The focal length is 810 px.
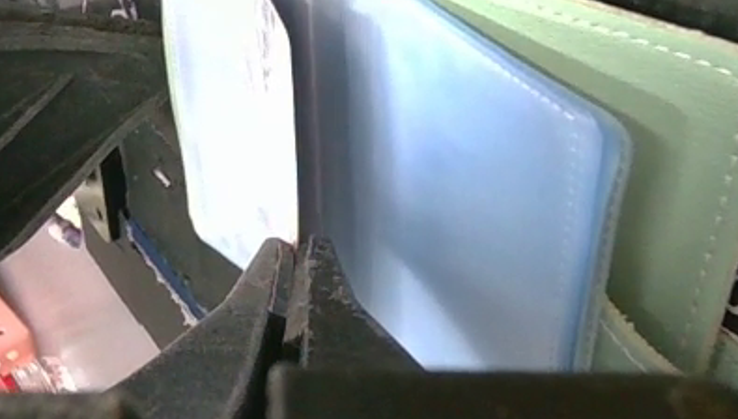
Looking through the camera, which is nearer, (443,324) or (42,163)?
(443,324)

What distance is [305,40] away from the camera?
0.528ft

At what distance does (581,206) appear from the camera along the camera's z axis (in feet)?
0.378

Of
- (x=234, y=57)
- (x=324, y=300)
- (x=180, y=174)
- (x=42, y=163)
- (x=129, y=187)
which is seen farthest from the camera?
(x=129, y=187)

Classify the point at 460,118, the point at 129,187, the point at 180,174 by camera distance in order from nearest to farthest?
the point at 460,118, the point at 180,174, the point at 129,187

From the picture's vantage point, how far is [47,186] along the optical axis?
0.213m

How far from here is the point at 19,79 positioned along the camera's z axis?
0.198 metres

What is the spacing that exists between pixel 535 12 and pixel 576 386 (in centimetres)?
9.3

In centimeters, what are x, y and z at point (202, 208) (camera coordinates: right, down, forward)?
(-4.5, 0.0, 21.6)

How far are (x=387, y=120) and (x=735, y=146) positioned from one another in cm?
6.4

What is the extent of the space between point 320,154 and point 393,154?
2.5 centimetres

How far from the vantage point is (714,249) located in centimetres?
10.8

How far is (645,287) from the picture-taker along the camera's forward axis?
11.8cm

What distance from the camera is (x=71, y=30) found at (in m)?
0.203

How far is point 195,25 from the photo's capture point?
0.619 feet

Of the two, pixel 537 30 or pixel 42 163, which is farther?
pixel 42 163

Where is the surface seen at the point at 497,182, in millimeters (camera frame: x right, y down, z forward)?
(20, -4, 129)

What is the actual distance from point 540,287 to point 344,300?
3.4cm

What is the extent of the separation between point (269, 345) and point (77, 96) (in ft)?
0.460

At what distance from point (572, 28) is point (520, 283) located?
41 mm

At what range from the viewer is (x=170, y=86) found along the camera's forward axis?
213 millimetres

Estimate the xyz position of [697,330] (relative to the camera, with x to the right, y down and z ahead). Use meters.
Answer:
(0.045, 0.016, 0.114)

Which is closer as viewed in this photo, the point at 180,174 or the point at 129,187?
the point at 180,174
